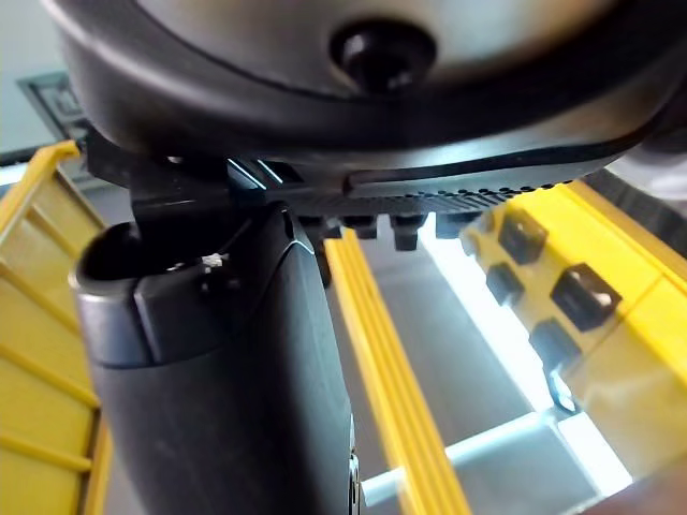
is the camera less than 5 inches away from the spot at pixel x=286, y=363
yes

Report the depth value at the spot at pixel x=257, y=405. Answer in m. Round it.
0.06 metres

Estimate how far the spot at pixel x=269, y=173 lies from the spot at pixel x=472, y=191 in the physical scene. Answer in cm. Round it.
5 centimetres

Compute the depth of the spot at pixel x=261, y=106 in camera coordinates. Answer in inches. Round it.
2 inches

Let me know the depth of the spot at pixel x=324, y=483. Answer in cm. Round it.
8 centimetres

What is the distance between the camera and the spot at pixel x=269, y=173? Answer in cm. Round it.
7 centimetres

